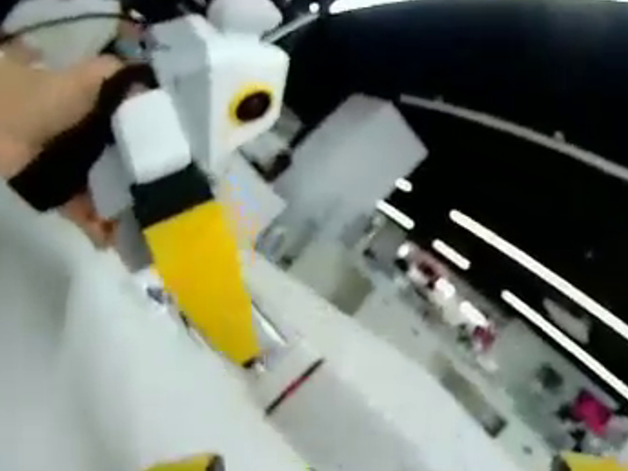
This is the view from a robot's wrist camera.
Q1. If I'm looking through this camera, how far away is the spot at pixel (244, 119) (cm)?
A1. Its depth is about 19.8 cm.

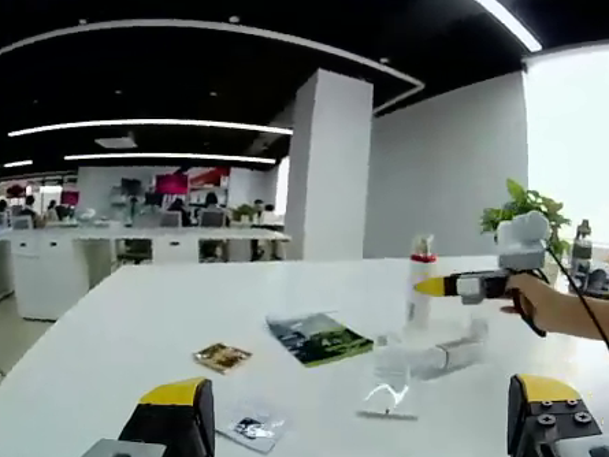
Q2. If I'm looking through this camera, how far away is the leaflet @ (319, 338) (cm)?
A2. Its depth is about 41.7 cm.

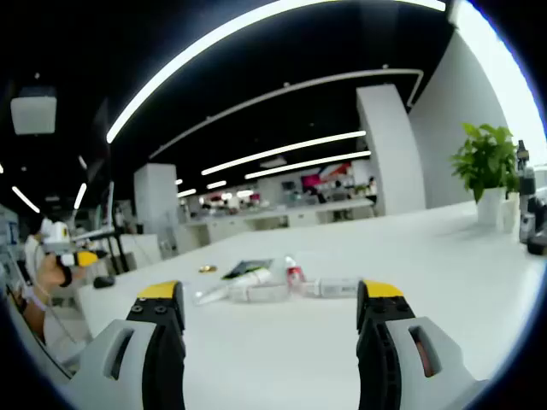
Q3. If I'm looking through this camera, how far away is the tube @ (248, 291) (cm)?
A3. Its depth is about 32.9 cm.

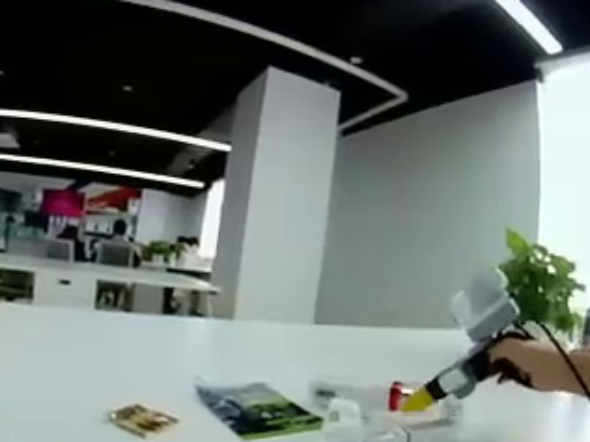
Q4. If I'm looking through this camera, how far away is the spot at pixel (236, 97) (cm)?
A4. Its depth is about 390.7 cm.

